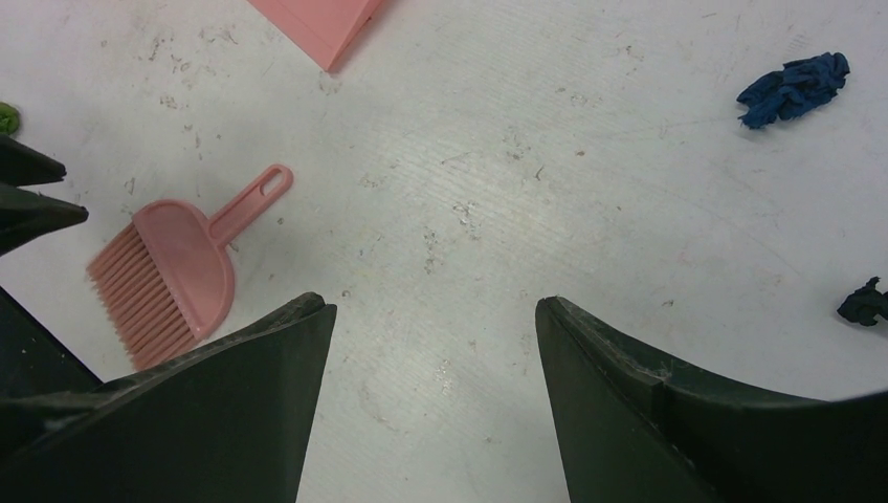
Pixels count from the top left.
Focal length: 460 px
Q1. Tell me whether the pink hand brush at pixel (161, 272) is left or right of the end effector.
A1. Left

Q2. Tell me whether the dark blue scrap at pixel (800, 88) is left or right of the end effector.
A2. Right

Q3. Tell me whether the brush handle is left or right of the end effector.
A3. Left

Q4. Tell me whether the dustpan at pixel (322, 23) is left or right of the end effector.
A4. Left

Q5. Where along the depth axis is the pink hand brush at pixel (161, 272), counting from the camera? No need to be exact.
A5. Approximately 36 centimetres

Q6. How far past the fingertips, in the pointing direction, is the dustpan at pixel (322, 23)? No need to be exact.
A6. Approximately 28 centimetres

